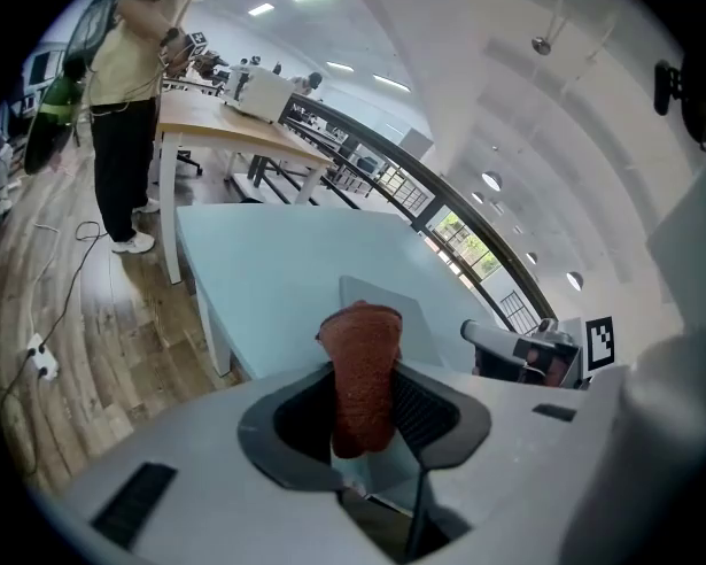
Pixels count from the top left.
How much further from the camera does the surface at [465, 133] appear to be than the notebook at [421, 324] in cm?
300.6 cm

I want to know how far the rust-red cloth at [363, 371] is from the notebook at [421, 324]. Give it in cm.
20.0 cm

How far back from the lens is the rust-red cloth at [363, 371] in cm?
8.3 cm

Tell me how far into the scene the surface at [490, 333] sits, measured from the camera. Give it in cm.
15.8 cm

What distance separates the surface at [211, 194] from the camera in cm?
116.6 cm

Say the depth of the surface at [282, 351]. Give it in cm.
13.1 cm

